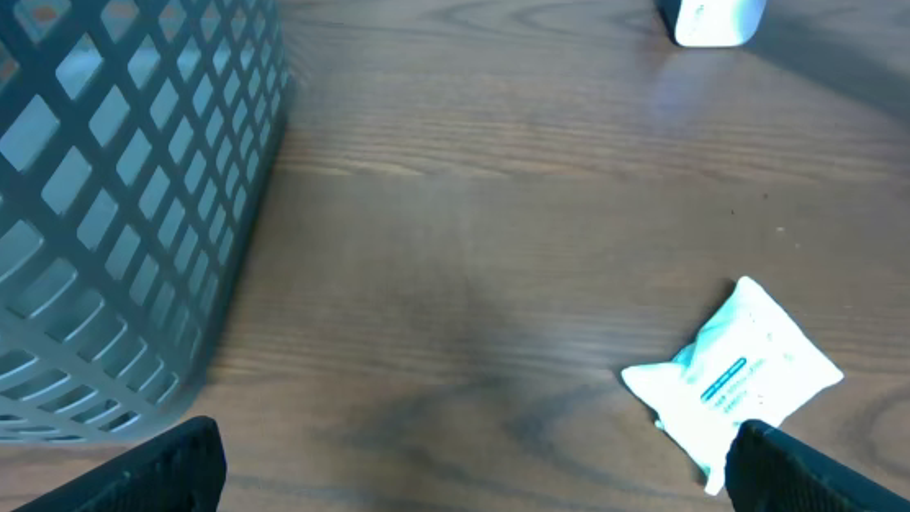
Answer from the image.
Does the packet at (750, 372) appear on the left or right relative to the tool tip? Answer: right
how far till the fingertips are even with the packet at (750, 372)
(in m) Leave out the unit. Answer: 0.194
